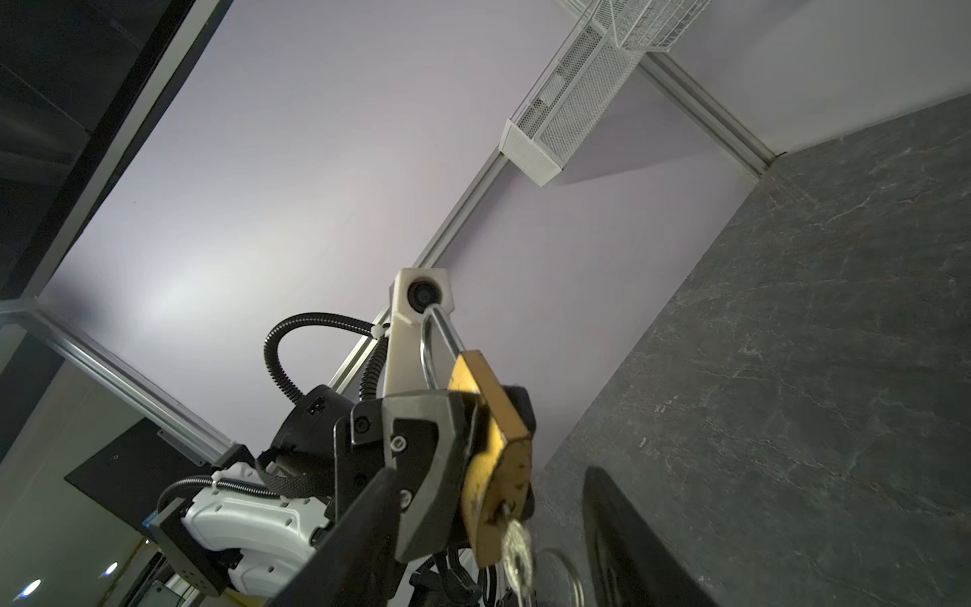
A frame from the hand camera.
the silvery metal key at (517, 557) lateral displacement from the jaws: Right 0.4 in
remaining stroke from fingertips to the bright polished steel shackle at (425, 352): 4.3 in
distance from fingertips to the brass padlock at (493, 457): 0.5 in
the bright polished steel shackle at (425, 352) lateral displacement from the jaws: Left 1.5 in
